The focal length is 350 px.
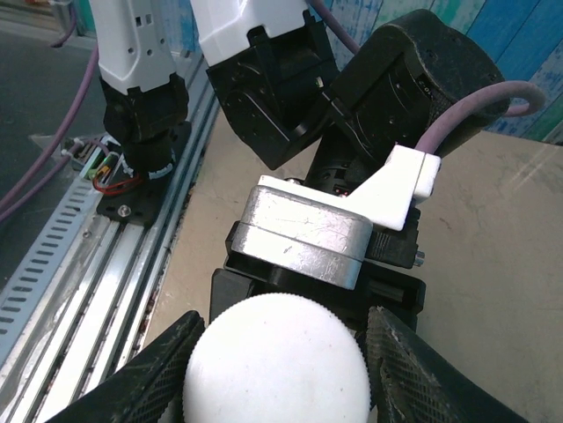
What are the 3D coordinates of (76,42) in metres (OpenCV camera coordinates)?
(-0.378, -0.307, 0.630)

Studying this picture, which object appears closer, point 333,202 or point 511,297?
point 333,202

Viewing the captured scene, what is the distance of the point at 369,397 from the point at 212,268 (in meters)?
0.352

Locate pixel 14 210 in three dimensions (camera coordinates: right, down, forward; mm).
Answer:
(-317, 1, 405)

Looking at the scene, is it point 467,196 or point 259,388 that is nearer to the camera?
point 259,388

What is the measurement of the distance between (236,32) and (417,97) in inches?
4.33

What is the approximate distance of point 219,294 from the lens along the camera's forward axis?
0.160 meters

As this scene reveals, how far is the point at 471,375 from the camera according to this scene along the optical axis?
0.378 metres

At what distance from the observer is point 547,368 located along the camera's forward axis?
0.397 m

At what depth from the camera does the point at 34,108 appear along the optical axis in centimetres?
51.5

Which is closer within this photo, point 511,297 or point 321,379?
point 321,379

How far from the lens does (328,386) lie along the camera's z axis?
0.069m

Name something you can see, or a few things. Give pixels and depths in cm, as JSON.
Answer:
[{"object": "white cap", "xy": [274, 371], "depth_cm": 7.0}]

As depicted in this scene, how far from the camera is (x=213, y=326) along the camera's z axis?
75 millimetres

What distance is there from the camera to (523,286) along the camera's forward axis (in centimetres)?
46.3

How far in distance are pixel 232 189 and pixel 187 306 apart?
17.6 cm

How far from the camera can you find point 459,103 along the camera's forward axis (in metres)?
0.127

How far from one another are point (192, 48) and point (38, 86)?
0.914 ft
